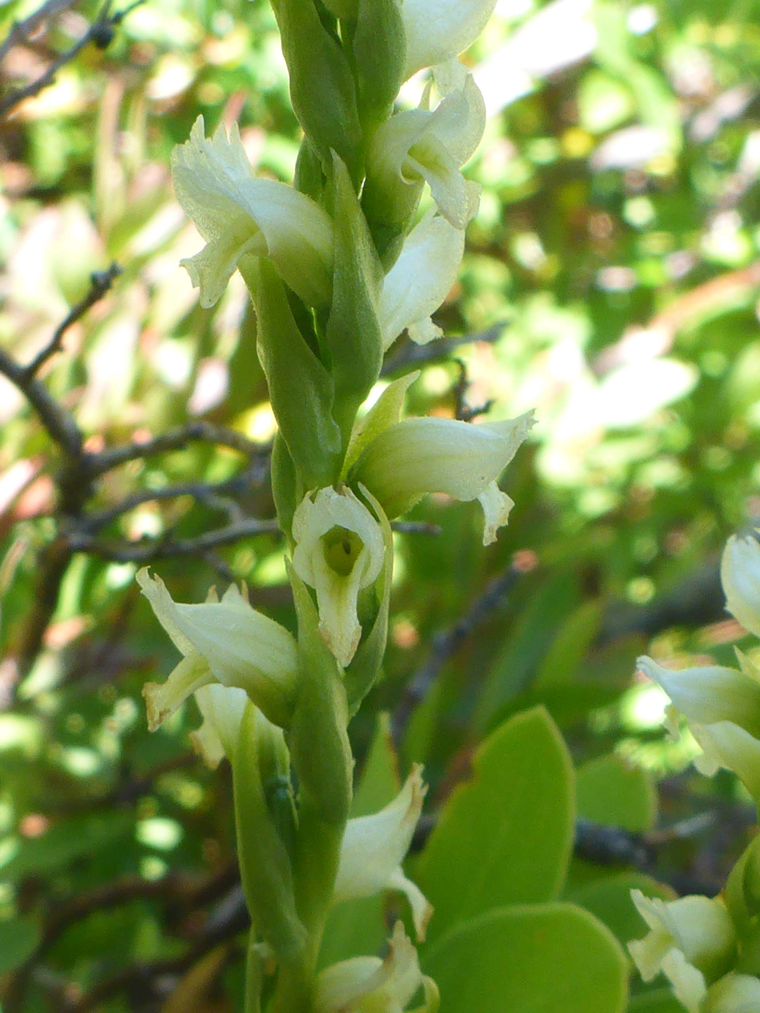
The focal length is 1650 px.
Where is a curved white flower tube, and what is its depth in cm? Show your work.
Pixel: (248, 218)
Edges: (175, 149), (327, 297)
Apparent span = sqrt((327 - 175)**2 + (297 - 149)**2) = 212 px
True span ~ 1.0 cm
Distance from the camera = focal length * true span / apparent span = 1650 * 1.0 / 212 = 7.8 cm
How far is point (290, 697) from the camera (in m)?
0.08
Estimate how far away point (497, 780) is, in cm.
10.9
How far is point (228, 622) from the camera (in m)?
0.08
